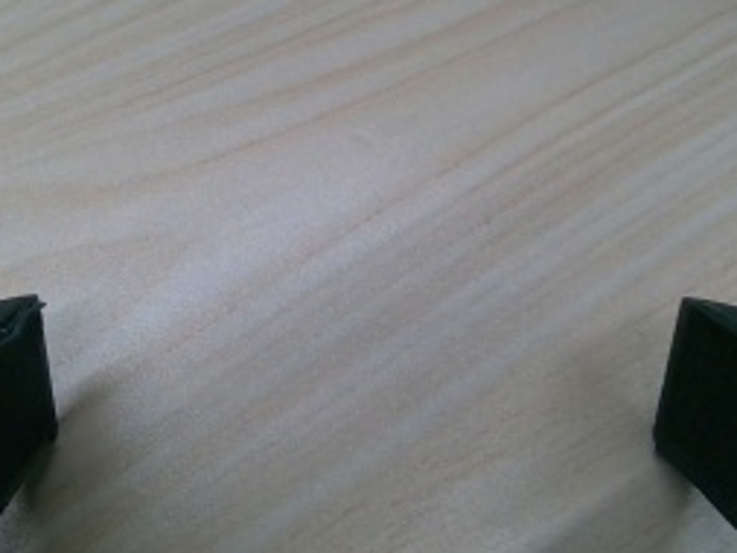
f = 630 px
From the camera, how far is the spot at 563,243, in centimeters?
11.5 cm
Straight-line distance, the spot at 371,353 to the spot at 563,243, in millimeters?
40 mm
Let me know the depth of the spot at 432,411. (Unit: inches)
3.9 in
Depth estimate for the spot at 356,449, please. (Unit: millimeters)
95 mm
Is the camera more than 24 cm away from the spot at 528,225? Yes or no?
No
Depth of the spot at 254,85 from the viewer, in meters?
0.126 m
